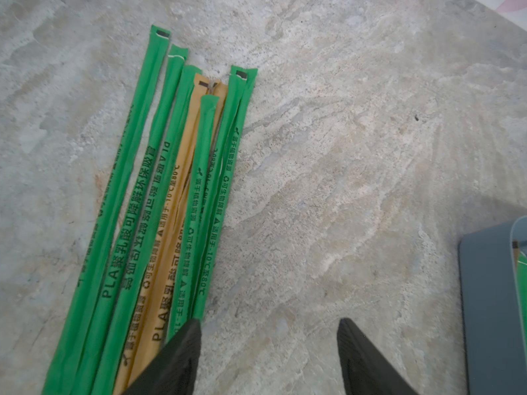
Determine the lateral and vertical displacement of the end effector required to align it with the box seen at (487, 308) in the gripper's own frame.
15 centimetres to the right, 5 centimetres down
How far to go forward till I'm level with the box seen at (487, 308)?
5 centimetres
